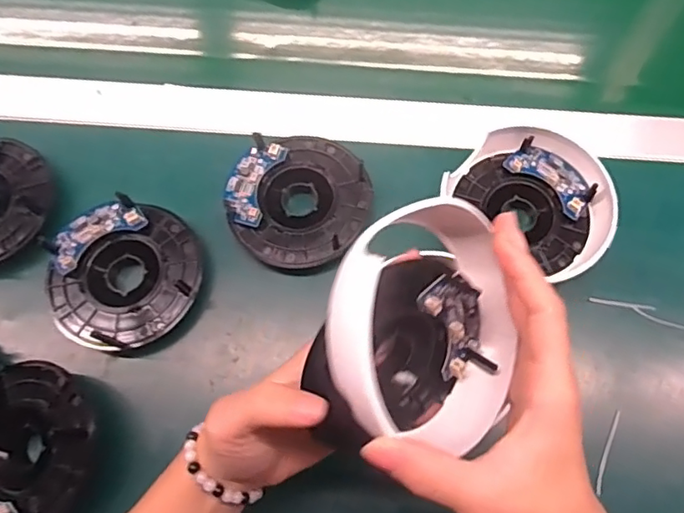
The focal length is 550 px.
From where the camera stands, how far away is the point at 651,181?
401 millimetres

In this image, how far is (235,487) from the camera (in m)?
0.280

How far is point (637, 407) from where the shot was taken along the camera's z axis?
0.350m

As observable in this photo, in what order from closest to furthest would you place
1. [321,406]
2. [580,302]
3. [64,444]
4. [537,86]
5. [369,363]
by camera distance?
[369,363] → [321,406] → [64,444] → [580,302] → [537,86]

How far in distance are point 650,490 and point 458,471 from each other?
20.2 centimetres

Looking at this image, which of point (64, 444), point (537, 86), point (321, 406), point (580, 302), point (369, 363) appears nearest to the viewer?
point (369, 363)

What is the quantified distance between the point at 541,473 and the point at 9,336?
36.9cm

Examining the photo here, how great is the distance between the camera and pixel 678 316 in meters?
0.367

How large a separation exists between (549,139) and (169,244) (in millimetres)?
282

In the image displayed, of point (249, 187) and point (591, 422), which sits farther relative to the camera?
point (249, 187)

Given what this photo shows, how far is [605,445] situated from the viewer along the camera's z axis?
0.345 metres

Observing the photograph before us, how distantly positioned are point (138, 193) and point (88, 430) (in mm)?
171

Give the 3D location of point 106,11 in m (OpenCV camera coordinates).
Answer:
(-0.211, -0.222, 0.519)

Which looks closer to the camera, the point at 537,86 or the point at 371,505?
the point at 371,505

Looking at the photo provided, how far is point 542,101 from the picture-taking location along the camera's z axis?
46.4 centimetres

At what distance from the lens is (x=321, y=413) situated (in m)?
0.229

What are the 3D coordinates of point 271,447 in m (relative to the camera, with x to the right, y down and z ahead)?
(-0.032, 0.091, 0.265)

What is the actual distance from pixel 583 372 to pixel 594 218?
0.354ft

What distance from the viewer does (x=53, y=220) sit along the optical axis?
1.360ft

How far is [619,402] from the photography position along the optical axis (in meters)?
0.352

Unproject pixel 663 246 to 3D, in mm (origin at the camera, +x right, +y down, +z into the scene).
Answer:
(236, -8, 384)

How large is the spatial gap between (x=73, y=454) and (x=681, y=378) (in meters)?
0.389
